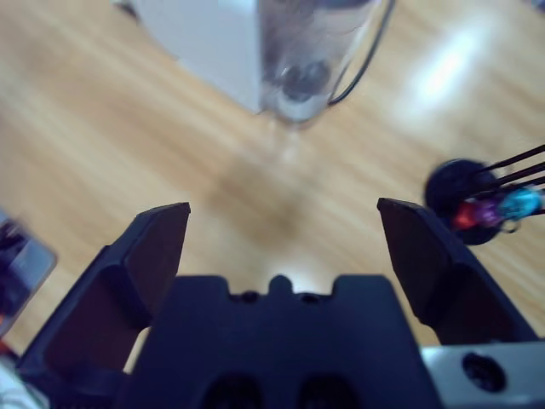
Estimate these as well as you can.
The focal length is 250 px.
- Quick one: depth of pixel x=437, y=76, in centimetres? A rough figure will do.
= 34
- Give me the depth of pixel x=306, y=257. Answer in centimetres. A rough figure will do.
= 30
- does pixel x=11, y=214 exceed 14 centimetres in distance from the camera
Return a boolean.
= true
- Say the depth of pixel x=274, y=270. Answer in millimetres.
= 299
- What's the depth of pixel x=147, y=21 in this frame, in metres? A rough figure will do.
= 0.28
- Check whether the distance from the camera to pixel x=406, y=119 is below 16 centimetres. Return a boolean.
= false
